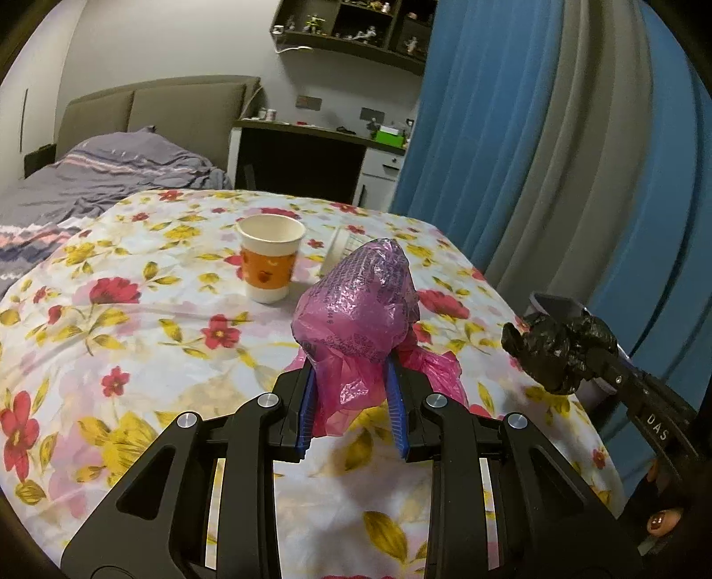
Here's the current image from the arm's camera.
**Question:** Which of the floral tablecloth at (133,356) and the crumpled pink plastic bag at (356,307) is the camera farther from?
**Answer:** That's the floral tablecloth.

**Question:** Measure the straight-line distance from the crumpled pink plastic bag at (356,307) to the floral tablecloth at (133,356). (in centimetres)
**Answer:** Around 21.8 cm.

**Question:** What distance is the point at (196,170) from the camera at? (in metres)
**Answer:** Estimated at 1.120 m.

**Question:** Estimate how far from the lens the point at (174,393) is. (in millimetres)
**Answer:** I'd say 164 mm.

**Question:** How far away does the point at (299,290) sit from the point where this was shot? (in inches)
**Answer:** It's about 12.5 in away.

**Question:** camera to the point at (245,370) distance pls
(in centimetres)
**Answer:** Roughly 20.5 cm.

